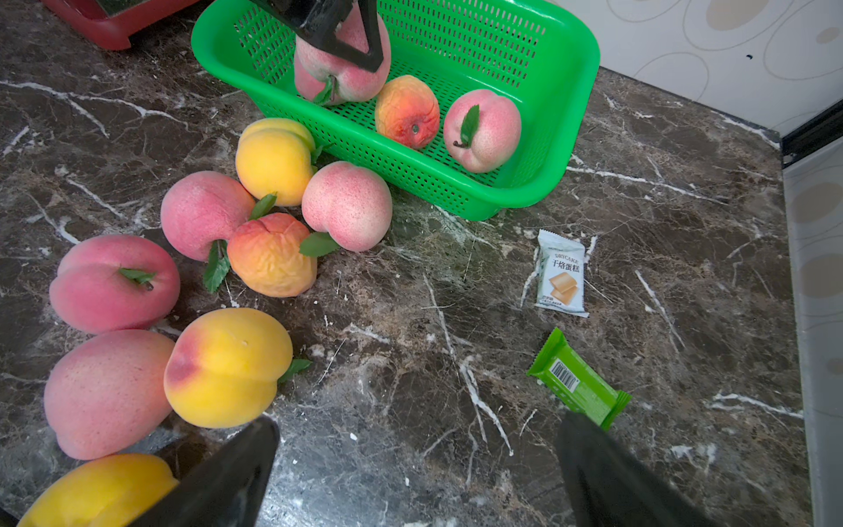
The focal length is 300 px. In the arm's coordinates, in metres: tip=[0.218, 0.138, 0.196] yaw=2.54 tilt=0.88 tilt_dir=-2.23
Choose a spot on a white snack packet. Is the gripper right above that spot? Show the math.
White snack packet: pixel (561, 274)
Spot straight below the gripper: (405, 411)
Offset right in the picture ≈ 0.159 m
Offset up in the picture ≈ 0.123 m
Picture right, in the arm's axes = (cos(yaw), sin(yaw)) = (cos(2.54), sin(2.54)) = (-0.824, 0.566)
Picture up, in the arm's axes = (-sin(yaw), cos(yaw)) = (-0.566, -0.824)
Move = offset right × picture right + offset up × picture up = 0.159 × (-0.824, 0.566) + 0.123 × (-0.566, -0.824) = (-0.201, -0.011) m
Target = tip + move = (0.218, 0.138) + (-0.201, -0.011) = (0.017, 0.127) m
Distance to move = √((-0.201)² + (-0.011)²) = 0.201 m
Lined up (within 0.02 m)? 0.201 ≥ 0.02, so no
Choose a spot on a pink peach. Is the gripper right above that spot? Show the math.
Pink peach: pixel (347, 77)
Spot straight below the gripper: (405, 411)
Offset right in the picture ≈ -0.068 m
Offset up in the picture ≈ 0.275 m
Picture right, in the arm's axes = (cos(yaw), sin(yaw)) = (cos(2.54), sin(2.54)) = (-0.824, 0.566)
Picture up, in the arm's axes = (-sin(yaw), cos(yaw)) = (-0.566, -0.824)
Move = offset right × picture right + offset up × picture up = -0.068 × (-0.824, 0.566) + 0.275 × (-0.566, -0.824) = (-0.100, -0.265) m
Target = tip + move = (0.218, 0.138) + (-0.100, -0.265) = (0.118, -0.127) m
Distance to move = √((-0.100)² + (-0.265)²) = 0.283 m
Lined up (within 0.02 m)? 0.283 ≥ 0.02, so no
